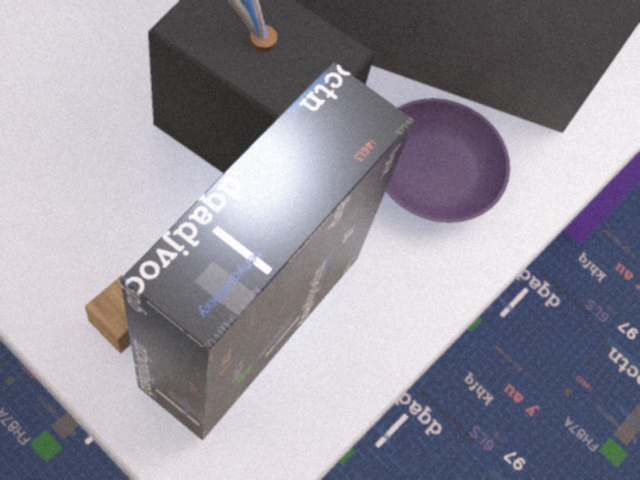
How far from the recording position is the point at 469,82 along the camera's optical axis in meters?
0.765

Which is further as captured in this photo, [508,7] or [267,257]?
[508,7]

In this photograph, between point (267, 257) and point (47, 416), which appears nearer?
point (267, 257)

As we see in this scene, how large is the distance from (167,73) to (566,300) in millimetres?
1228

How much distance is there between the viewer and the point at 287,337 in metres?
0.667

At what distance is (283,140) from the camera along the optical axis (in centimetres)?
51.8

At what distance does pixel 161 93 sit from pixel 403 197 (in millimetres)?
195

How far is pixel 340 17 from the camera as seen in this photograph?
0.746 metres

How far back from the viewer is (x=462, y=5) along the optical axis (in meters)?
0.691

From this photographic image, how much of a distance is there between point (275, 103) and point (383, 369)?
0.204m

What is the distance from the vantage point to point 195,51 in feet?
2.051

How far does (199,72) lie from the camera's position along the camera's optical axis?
2.065 ft

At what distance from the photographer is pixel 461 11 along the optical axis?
27.43 inches

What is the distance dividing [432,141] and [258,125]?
0.586ft

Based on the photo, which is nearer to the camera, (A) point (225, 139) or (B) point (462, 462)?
(A) point (225, 139)

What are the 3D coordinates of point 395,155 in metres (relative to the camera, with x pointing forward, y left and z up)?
(0.556, -0.043, 0.049)

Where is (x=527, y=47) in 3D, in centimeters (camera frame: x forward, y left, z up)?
(70.7, -15.2, 14.1)

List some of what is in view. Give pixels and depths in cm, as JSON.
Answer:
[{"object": "bowl", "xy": [449, 163], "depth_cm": 75.3}]
